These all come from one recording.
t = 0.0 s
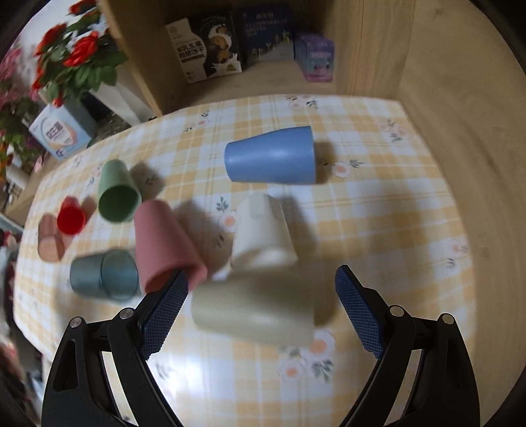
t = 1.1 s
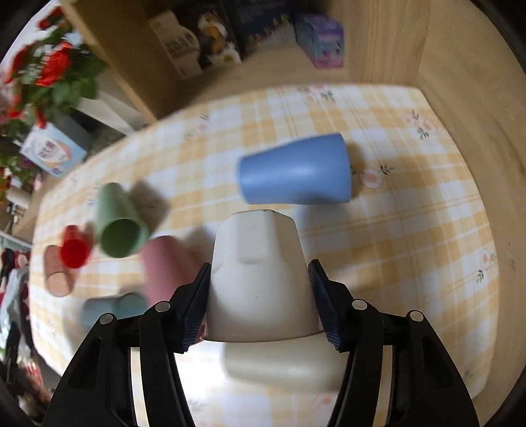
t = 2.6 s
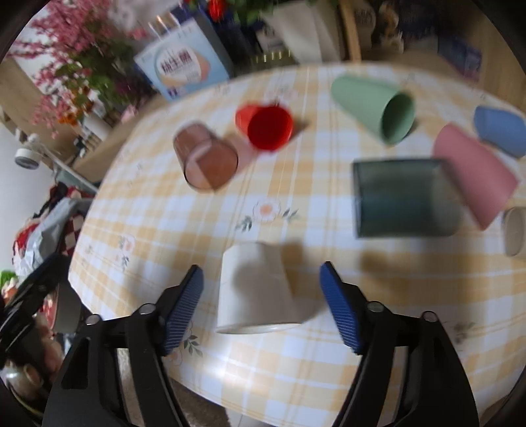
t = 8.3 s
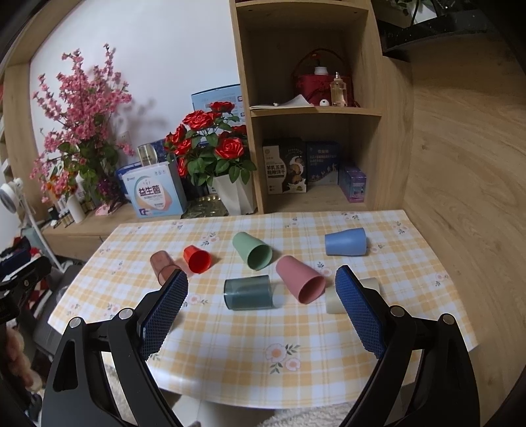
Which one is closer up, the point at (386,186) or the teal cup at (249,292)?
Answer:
The teal cup at (249,292)
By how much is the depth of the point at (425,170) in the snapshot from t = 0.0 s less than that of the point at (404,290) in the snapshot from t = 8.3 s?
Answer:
11.5 cm
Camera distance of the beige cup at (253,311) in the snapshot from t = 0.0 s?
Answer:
14.5 cm
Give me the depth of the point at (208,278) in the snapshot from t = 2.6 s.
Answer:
21.0 cm
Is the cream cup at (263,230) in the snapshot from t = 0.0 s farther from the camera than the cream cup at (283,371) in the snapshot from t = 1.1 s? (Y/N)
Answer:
Y
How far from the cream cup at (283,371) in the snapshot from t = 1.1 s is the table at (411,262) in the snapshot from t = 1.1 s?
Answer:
17.4 cm
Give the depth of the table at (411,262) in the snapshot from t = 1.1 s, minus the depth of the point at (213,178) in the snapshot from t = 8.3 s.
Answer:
-50.1 cm
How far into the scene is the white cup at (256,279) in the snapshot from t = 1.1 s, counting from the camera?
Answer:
8.4 cm
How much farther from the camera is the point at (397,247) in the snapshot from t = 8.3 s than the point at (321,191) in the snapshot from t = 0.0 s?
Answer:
23.4 cm
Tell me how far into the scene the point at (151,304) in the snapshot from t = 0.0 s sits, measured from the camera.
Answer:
7.5 cm
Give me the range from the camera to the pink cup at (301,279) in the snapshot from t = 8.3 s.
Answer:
37.5 cm
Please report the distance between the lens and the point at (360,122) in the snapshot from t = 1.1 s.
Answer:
25.0 cm
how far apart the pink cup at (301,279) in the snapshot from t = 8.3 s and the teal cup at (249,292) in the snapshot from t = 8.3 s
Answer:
10.4 cm
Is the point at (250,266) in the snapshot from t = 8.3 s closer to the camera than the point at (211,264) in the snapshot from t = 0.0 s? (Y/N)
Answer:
N
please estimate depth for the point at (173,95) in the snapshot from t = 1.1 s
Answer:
39.6 cm
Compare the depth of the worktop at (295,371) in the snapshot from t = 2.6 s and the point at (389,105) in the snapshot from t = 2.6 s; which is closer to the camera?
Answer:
The worktop at (295,371) in the snapshot from t = 2.6 s
